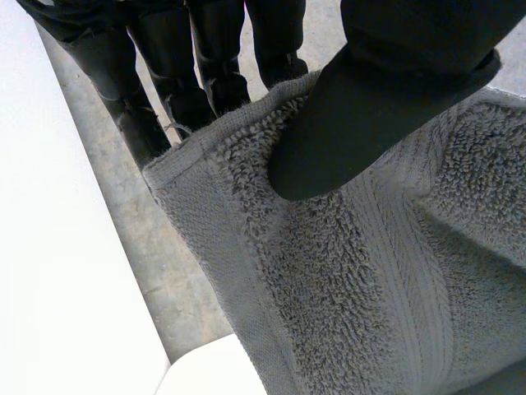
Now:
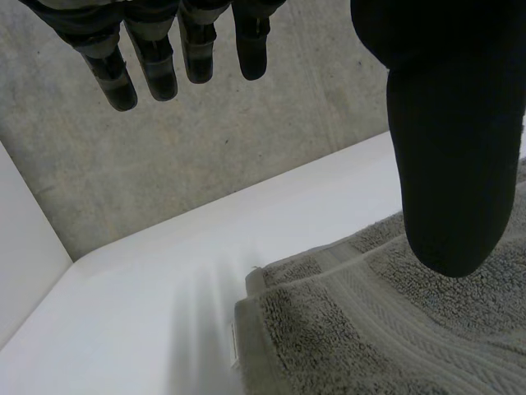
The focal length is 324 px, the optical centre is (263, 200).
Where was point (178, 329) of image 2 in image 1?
out of view
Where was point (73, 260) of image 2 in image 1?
[171, 361]
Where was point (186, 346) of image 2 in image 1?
out of view
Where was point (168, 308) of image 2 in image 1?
out of view
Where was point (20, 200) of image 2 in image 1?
[134, 302]
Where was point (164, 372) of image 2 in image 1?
out of view
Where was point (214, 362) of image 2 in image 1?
out of view
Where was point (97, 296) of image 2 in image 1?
out of view
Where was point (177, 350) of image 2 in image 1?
out of view
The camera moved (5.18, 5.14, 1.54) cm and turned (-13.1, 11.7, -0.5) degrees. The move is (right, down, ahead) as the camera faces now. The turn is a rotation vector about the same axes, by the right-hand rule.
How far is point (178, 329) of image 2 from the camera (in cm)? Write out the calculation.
In image 1: out of view, so can't triangulate
Estimated depth ≈ 30.3 cm
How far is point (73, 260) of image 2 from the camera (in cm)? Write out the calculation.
In image 1: (171, 361)
Lens distortion: small
Without the rotation = (171, 361) rotated by (13.1, -11.7, 0.5) degrees = (104, 284)
Parallax in x = 104 - 73 = 31 px
Pixels from centre = 104 - 263 = -159 px
Depth = (focal length × move right - pixels from centre × move ahead) / parallax = (324 × 5.18 - (-159) × 1.54) / 31 = (1678.32 - (-244.86)) / 31 = 1923.18 / 31 = 62.0 cm
